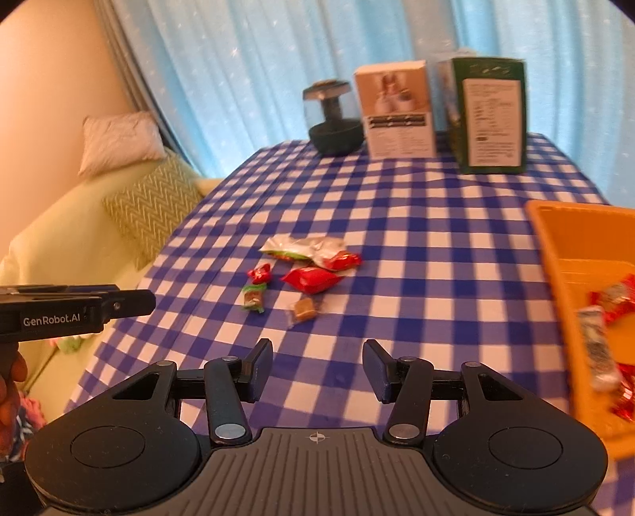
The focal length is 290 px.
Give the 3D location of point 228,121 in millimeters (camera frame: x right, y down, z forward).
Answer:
(-375, -652, 1108)

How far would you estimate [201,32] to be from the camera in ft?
2.669

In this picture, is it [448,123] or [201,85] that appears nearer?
[448,123]

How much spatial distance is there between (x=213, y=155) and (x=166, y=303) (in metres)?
1.138

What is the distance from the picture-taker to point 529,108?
500 millimetres

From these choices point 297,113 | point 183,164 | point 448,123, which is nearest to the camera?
point 448,123

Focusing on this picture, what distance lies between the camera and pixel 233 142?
46.52 inches

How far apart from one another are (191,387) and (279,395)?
0.615 ft

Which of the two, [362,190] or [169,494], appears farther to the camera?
[362,190]

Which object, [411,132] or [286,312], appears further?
[411,132]

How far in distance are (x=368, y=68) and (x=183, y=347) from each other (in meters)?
0.557

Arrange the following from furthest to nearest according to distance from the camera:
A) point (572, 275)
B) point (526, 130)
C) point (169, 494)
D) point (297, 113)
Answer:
point (297, 113)
point (526, 130)
point (572, 275)
point (169, 494)

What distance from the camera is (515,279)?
27.2cm

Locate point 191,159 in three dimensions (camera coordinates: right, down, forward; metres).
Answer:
(-0.647, -0.598, 1.366)

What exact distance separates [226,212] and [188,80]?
3.108ft

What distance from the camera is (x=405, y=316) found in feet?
0.928

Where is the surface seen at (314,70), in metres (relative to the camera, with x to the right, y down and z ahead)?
(-0.005, -0.624, 0.755)

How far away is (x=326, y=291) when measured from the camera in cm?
33.5

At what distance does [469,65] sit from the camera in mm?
310

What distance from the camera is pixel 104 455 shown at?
0.132 feet

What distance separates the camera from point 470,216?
0.360 meters

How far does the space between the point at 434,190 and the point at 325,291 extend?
245mm

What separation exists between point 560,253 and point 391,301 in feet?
0.721
